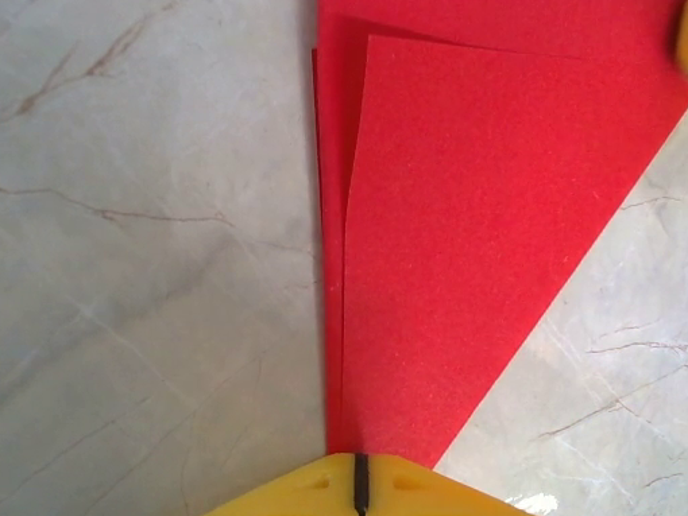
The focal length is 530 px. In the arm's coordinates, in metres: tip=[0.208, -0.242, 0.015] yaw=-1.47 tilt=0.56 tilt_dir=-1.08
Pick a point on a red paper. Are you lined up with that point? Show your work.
Red paper: pixel (474, 231)
Where the gripper would land: (356, 478)
Offset right in the image ≈ 0.023 m
Offset up in the image ≈ 0.043 m
Image right, in the arm's axes = (cos(yaw), sin(yaw)) = (cos(-1.47), sin(-1.47)) = (0.101, -0.995)
Image up, in the arm's axes = (-sin(yaw), cos(yaw)) = (0.995, 0.101)
Move = offset right × image right + offset up × image up = 0.023 × (0.101, -0.995) + 0.043 × (0.995, 0.101) = (0.045, -0.019) m
Goal = tip + move = (0.208, -0.242) + (0.045, -0.019) = (0.253, -0.261) m
Distance to move = √(0.045² + (-0.019)²) = 0.049 m
Lined up (within 0.02 m)? 0.049 ≥ 0.02, so no
